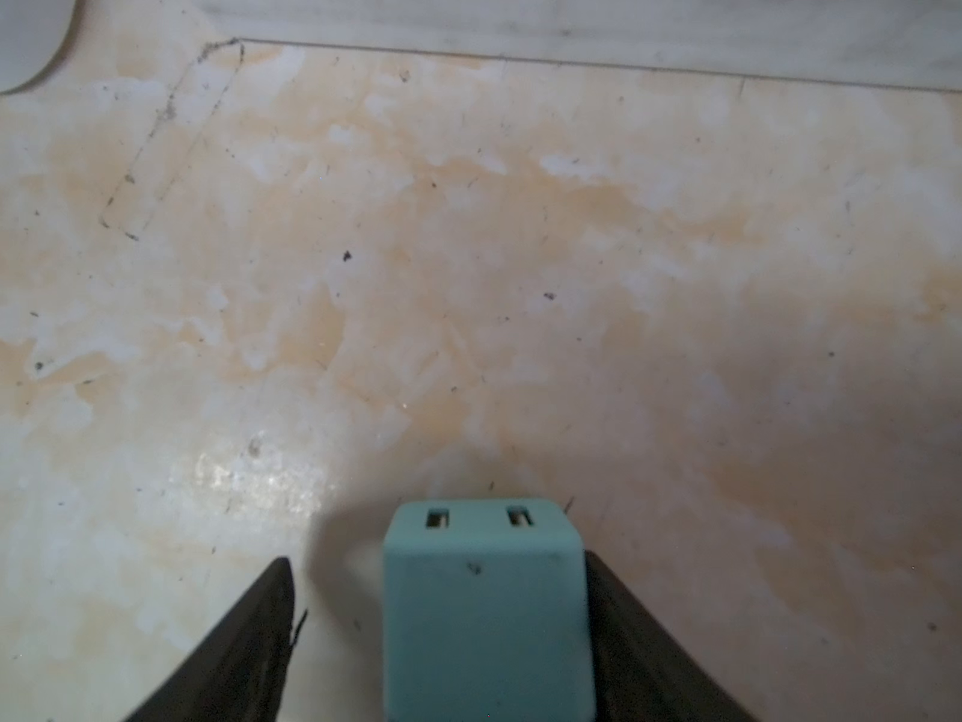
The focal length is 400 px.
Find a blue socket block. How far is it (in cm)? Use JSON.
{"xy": [484, 577], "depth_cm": 7.4}
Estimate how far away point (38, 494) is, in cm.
10.9
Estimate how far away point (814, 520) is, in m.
0.097
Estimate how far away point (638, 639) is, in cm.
6.8
